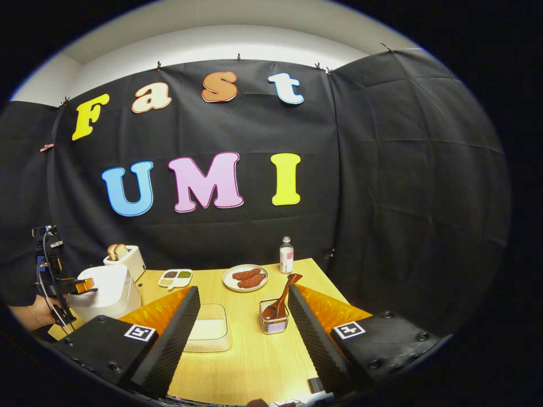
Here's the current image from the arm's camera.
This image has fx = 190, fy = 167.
Prompt: Find the depth of the surface at (96,272). (Unit: millimeters)
Response: 402

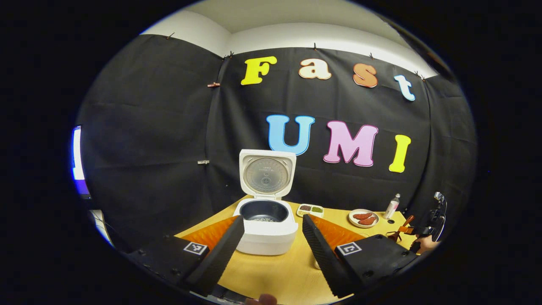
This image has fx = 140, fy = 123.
Prompt: Find the depth of the glossy white rice cooker at pixel (266,228). (Unit: millimeters)
Response: 357

